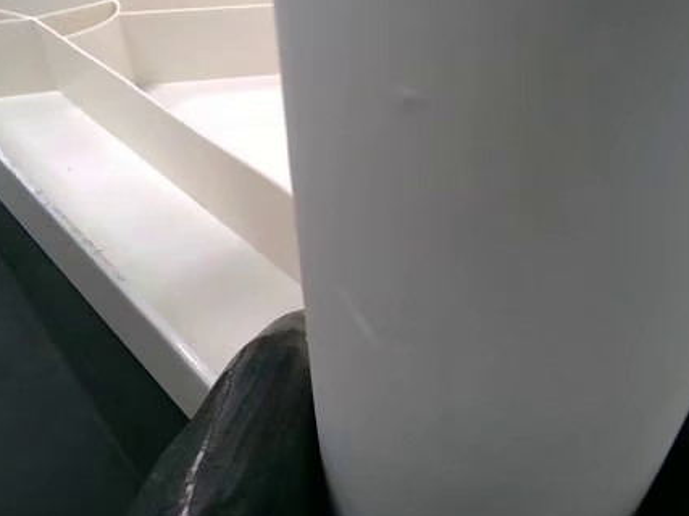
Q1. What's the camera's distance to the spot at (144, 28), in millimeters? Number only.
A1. 298

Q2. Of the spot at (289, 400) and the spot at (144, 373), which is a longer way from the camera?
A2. spot at (144, 373)

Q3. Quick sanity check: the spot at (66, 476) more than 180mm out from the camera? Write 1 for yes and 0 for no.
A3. 0

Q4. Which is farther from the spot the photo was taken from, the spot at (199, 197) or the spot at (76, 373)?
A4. spot at (199, 197)

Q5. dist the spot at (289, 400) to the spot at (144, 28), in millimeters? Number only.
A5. 273

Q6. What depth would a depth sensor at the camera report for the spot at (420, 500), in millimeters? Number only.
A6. 57

